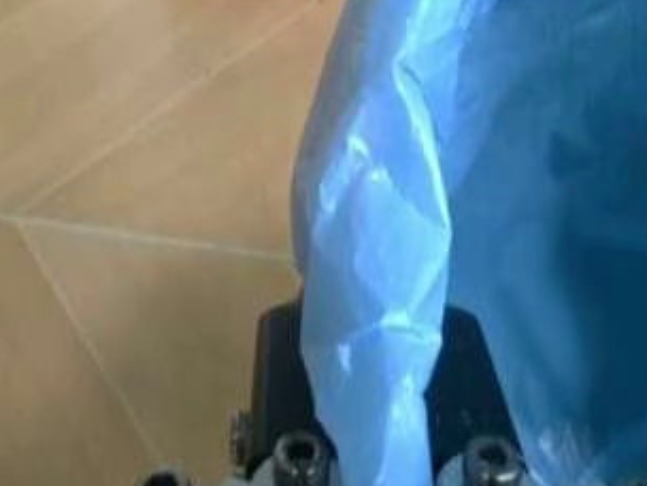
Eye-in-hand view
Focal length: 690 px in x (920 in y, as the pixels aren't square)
### Please give distance of the spot at (x=511, y=126) from the spot at (x=305, y=444). [cm] A rough figure will do. Number only.
15

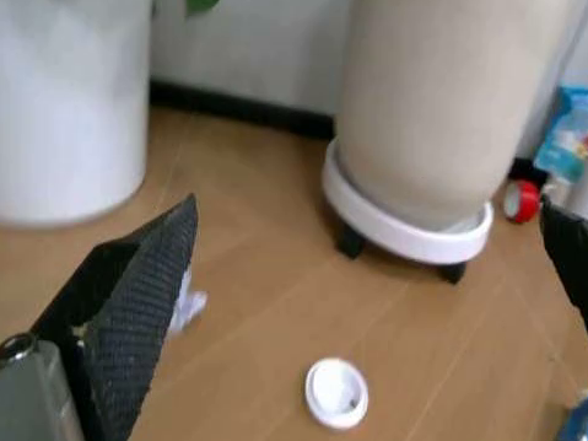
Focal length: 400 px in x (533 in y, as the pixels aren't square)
### Please give distance of the spot at (x=237, y=47) from the spot at (x=467, y=203). [cm] A rough figure will do. Number only.
73

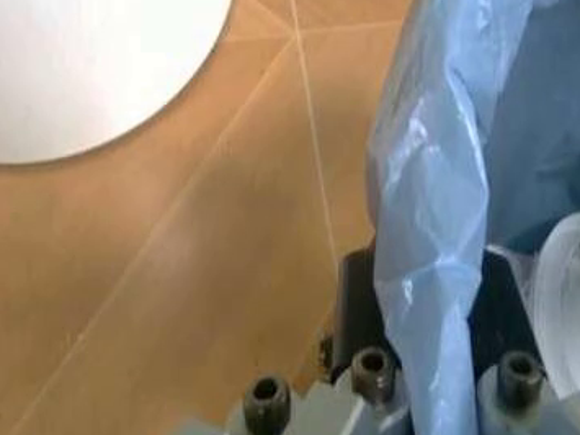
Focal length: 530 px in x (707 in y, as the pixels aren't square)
### Please give distance of the spot at (x=296, y=277) from the spot at (x=517, y=198). [cm] A rough figure will do. Number only.
24

